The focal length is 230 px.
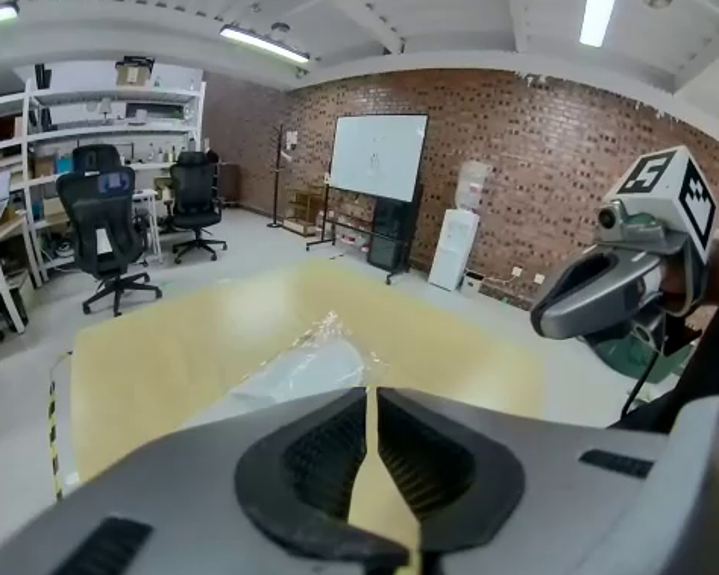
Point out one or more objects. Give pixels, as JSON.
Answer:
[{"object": "bag", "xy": [287, 372]}]

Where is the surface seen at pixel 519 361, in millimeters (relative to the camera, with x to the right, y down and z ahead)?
(281, 135, 345)

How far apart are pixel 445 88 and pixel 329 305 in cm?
288.7

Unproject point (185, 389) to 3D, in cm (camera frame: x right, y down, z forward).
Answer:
(-21.7, 12.9, 23.7)

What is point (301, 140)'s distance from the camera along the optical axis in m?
3.372

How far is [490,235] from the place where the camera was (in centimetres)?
222.5

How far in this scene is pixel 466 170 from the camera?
6.399 feet

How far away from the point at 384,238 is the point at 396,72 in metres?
2.180

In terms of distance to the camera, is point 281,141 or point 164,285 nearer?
point 164,285

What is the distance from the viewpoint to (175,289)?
5.527ft

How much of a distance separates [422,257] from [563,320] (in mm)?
2761

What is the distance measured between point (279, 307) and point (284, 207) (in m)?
4.040

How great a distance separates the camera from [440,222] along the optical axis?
2.509 m

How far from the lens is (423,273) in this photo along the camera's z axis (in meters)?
2.735

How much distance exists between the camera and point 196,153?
6.774 ft

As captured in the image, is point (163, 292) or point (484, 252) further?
point (484, 252)

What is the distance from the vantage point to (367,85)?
244.1 centimetres

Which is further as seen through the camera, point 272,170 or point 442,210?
point 272,170
